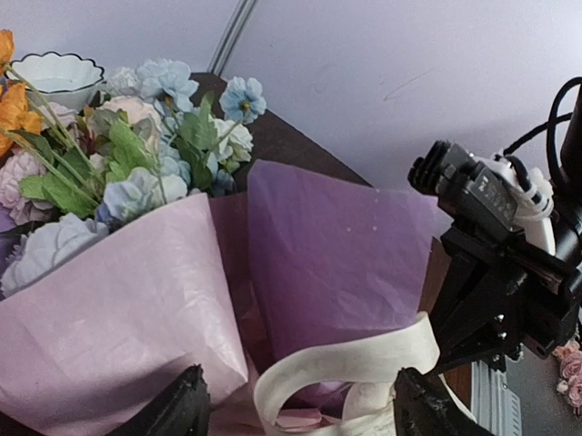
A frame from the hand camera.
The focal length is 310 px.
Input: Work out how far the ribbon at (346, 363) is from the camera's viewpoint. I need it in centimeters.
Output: I'd say 11.1 cm.
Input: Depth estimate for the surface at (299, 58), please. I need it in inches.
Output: About 23.5 in from the camera.
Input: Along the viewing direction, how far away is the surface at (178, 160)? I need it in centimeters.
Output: Around 27.0 cm.
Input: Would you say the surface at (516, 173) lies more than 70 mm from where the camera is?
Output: Yes.
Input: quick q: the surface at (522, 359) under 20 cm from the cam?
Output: No.
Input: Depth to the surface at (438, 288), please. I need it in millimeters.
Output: 438 mm or so.
